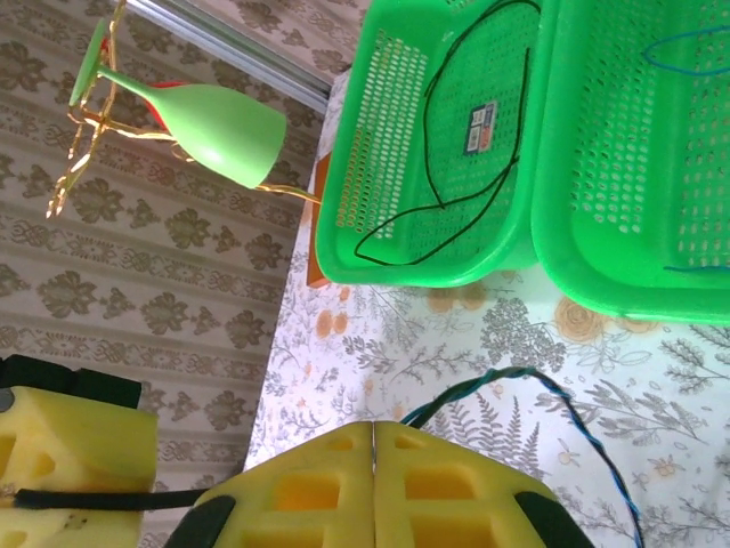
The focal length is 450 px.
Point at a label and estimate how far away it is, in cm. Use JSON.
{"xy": [483, 117], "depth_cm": 45.9}
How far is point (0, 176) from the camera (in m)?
0.58
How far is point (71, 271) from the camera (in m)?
0.63
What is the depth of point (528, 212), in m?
0.28
